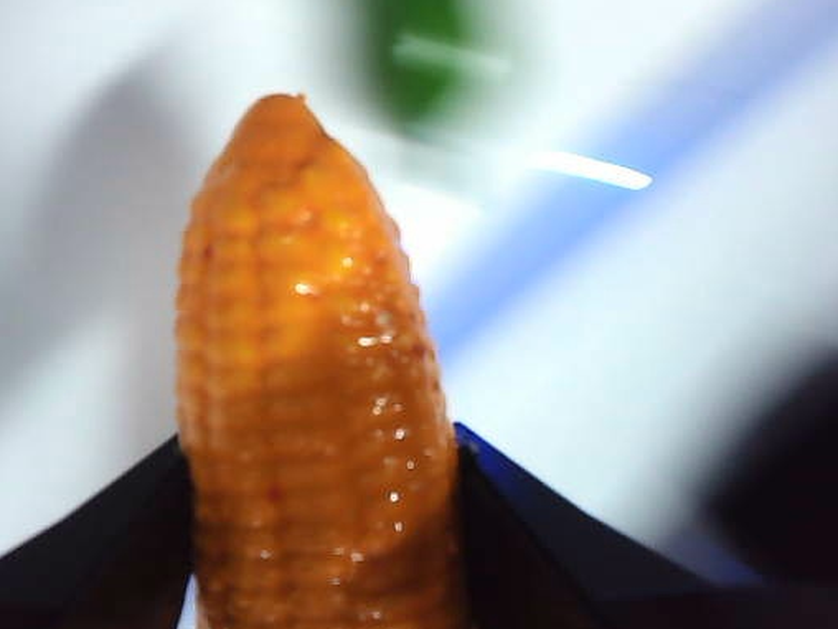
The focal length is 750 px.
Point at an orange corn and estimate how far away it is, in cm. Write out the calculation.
Position in the image: (310, 448)
Opposite edges: (178, 408), (441, 389)
Size in the image = √((441 - 178)² + (408 - 389)²) = 264 px
True size ≈ 3.9 cm
Depth = focal length × true size / size in the image = 750 × 3.9 / 264 = 11.1 cm
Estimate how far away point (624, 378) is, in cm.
25.1
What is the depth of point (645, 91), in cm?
21.8
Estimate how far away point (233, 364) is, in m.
0.104
